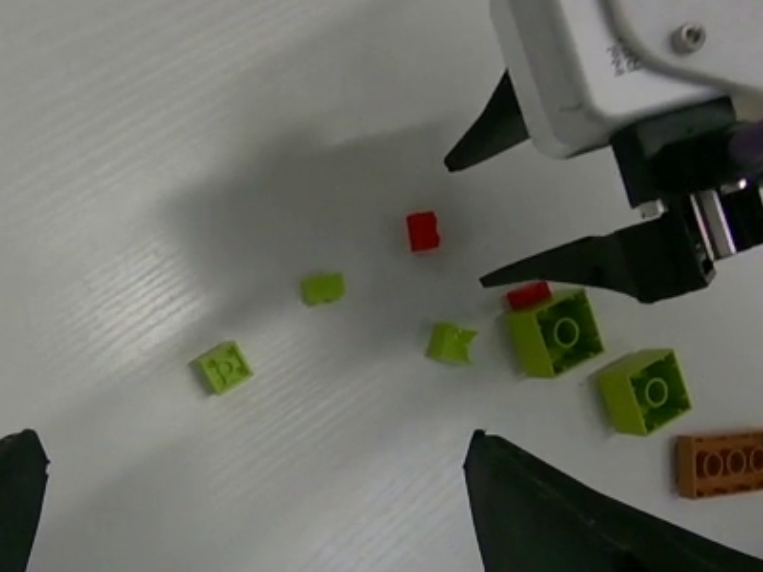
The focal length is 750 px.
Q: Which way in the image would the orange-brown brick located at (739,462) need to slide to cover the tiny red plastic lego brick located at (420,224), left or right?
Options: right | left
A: left
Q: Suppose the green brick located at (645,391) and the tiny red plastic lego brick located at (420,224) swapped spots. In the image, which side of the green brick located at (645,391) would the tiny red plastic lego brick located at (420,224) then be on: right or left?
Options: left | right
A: right
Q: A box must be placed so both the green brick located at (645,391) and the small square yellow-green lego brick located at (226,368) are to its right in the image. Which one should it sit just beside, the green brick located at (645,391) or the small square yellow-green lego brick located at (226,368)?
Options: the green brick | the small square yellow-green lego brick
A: the small square yellow-green lego brick
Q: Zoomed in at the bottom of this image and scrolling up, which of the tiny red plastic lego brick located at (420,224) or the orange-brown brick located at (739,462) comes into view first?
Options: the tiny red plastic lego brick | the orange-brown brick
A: the orange-brown brick
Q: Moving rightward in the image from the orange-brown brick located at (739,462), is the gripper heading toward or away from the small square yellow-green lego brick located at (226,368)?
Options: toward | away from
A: away from
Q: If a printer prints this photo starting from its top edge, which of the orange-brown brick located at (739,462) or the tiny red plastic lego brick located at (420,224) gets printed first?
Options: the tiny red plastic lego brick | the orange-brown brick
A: the tiny red plastic lego brick
